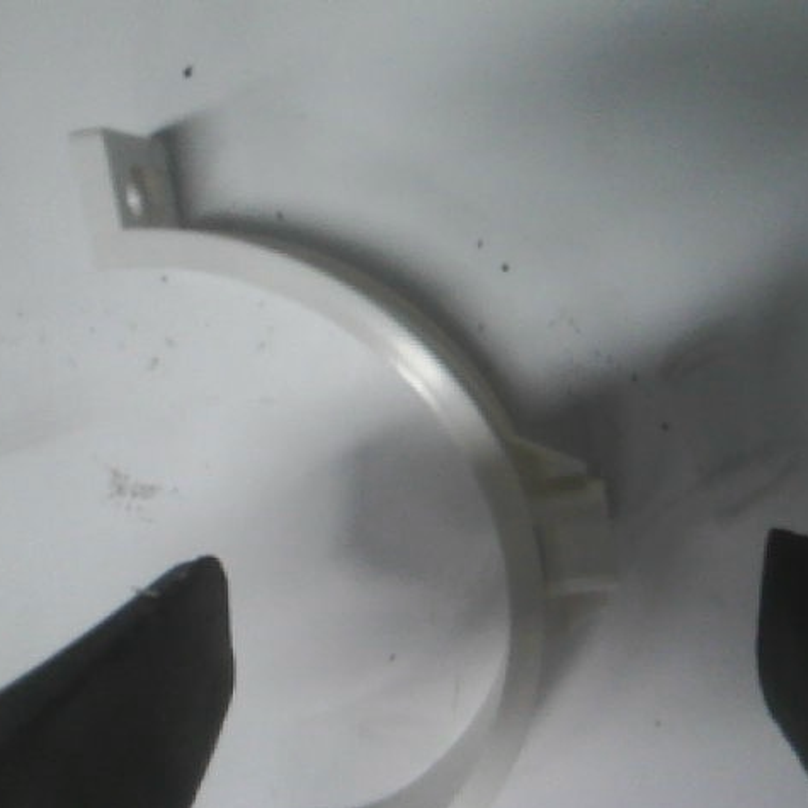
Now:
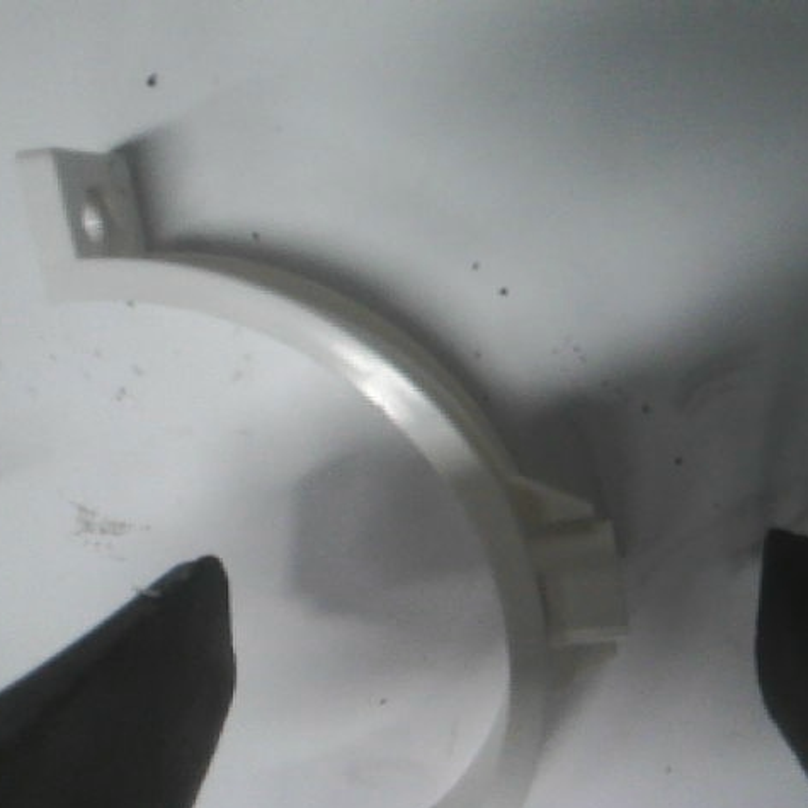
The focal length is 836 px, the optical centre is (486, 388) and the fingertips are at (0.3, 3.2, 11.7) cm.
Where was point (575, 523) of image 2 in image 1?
[570, 480]
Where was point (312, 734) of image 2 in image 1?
[327, 690]
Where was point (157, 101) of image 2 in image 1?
[192, 90]
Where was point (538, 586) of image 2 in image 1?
[536, 540]
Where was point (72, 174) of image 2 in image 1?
[119, 153]
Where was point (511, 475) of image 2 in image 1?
[512, 436]
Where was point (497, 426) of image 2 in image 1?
[498, 392]
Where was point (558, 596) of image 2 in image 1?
[554, 547]
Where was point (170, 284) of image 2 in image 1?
[206, 254]
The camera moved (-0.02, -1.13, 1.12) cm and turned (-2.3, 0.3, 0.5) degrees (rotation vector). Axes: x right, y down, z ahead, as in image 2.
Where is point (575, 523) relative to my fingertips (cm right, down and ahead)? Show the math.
Match in image 1: (570, 480)
Lens distortion: small
With the camera's turn undone = (570, 480) rotated by (2.3, -0.3, -0.5) degrees = (566, 445)
Disparity in y = 445 - 523 = -78 px
Pixels from centre = 445 - 388 = 57 px
Depth = (focal length * move down - pixels from centre * move ahead) / disparity = (836 * (-1.13) - 57 * 1.12) / (-78) = (-944.68 - 63.84) / (-78) = -1008.52 / (-78) = 12.9 cm
Right of the camera = (x - centre x) * depth / focal length = (575 - 486) * 12.9 / 836 = 1.4 cm
Down from the camera = (y - centre y) * depth / focal length = (523 - 388) * 12.9 / 836 = 2.1 cm
From the fingertips = (right, down, depth) - fingertips = (1.4, 2.1, 12.9) - (0.3, 3.2, 11.7) = (1.1, -1.1, 1.2) cm
If I closed now, would that point be between the fingertips? no
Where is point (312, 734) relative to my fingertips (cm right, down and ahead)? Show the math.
Match in image 1: (327, 690)
Lens distortion: small
With the camera's turn undone = (327, 690) rotated by (2.3, -0.3, -0.5) degrees = (327, 654)
Disparity in y = 654 - 734 = -80 px
Pixels from centre = 654 - 388 = 266 px
Depth = (focal length * move down - pixels from centre * move ahead) / disparity = (836 * (-1.13) - 266 * 1.12) / (-80) = (-944.68 - 297.92) / (-80) = -1242.6 / (-80) = 15.5 cm
Right of the camera = (x - centre x) * depth / focal length = (312 - 486) * 15.5 / 836 = -3.2 cm
Down from the camera = (y - centre y) * depth / focal length = (734 - 388) * 15.5 / 836 = 6.4 cm
From the fingertips = (right, down, depth) - fingertips = (-3.2, 6.4, 15.5) - (0.3, 3.2, 11.7) = (-3.5, 3.2, 3.8) cm
If I closed now, would that point be between the fingertips? no
